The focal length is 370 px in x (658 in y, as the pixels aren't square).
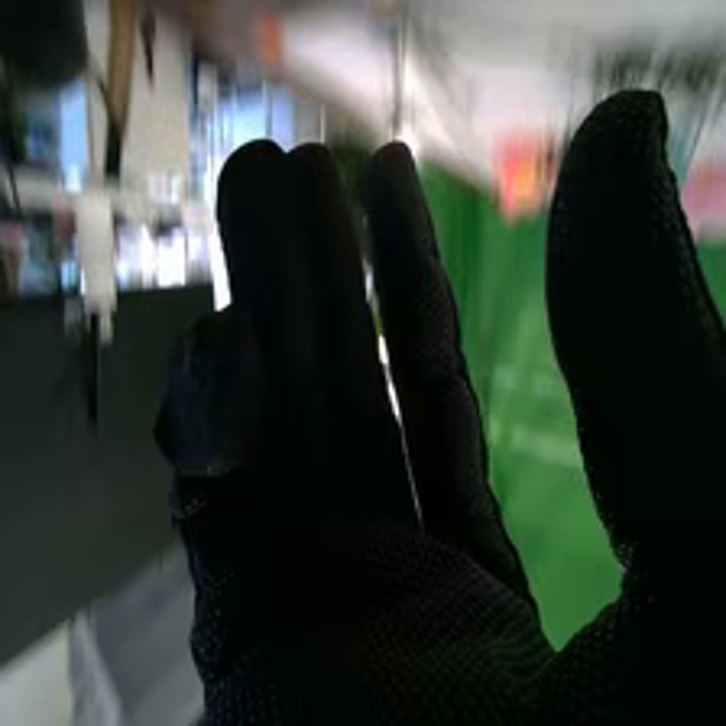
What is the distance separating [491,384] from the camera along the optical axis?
1433mm

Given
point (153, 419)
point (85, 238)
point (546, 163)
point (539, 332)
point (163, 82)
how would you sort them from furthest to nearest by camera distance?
point (163, 82) > point (539, 332) > point (153, 419) > point (85, 238) > point (546, 163)

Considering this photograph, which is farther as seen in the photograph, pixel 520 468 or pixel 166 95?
pixel 166 95

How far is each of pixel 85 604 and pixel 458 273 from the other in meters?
1.269

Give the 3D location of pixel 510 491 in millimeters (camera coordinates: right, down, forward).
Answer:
(562, 287, 1422)

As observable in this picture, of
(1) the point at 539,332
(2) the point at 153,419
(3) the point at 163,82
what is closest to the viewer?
(2) the point at 153,419

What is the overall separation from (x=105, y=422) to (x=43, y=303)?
15.7cm

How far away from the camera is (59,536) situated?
0.661 metres

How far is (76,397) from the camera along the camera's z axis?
68.1 cm

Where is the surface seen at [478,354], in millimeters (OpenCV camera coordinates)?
(443, -12, 1450)

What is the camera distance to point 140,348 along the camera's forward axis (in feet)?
2.523

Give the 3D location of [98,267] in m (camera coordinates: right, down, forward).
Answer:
(-0.429, -0.084, 0.582)

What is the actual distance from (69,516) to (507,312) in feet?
4.337

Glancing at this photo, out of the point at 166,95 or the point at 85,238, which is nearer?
the point at 85,238

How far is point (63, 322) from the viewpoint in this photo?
0.669 meters

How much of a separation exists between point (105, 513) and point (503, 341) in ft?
4.135

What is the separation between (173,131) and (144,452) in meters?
1.550

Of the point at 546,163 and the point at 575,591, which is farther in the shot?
the point at 575,591

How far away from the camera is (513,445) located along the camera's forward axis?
140.4cm

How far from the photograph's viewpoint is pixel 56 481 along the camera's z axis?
658 mm

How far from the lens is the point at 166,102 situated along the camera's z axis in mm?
1935

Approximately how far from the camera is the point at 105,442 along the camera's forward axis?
0.716 m

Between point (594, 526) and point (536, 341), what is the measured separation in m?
0.414
